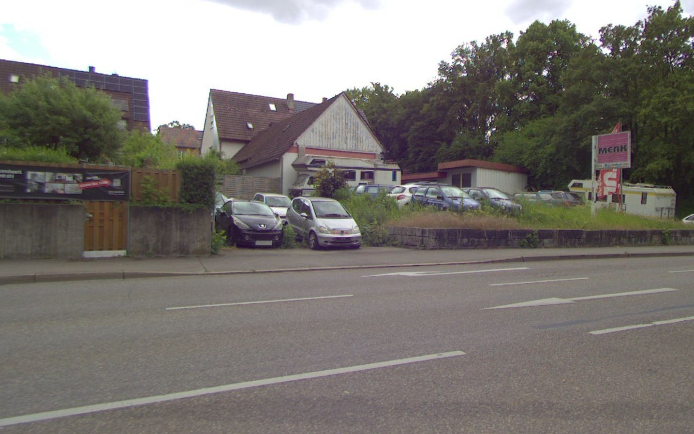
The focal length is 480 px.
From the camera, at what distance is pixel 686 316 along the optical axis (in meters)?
6.54

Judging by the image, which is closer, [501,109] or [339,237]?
[339,237]

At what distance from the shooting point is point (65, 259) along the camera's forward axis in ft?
34.9

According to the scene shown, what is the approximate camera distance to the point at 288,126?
36.0 metres

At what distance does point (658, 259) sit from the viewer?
13.8 m

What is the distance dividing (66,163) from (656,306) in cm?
1250

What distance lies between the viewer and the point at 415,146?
191 ft

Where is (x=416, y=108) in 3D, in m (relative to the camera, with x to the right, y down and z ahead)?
(8.98, -13.45, 60.78)

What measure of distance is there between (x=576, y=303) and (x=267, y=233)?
33.3 ft

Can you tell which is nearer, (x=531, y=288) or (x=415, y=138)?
(x=531, y=288)

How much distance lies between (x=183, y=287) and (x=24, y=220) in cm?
558

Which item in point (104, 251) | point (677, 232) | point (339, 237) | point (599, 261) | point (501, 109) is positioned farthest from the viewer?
point (501, 109)

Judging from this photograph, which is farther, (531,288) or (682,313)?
(531,288)

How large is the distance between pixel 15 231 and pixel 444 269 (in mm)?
9698

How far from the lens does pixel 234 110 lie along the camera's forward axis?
49790 mm

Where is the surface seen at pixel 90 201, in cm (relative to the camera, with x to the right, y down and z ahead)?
(-619, -36, 1182)

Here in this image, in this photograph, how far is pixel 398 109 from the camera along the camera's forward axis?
5927cm

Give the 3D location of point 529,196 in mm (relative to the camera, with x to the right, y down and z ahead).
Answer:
(7803, -839, 19990)

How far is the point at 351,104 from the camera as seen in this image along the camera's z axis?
33020mm

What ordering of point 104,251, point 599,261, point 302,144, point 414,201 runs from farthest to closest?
point 302,144 → point 414,201 → point 599,261 → point 104,251

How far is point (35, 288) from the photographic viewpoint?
773cm

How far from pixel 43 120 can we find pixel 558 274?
20.6 m

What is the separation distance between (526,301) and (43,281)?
8.09 meters
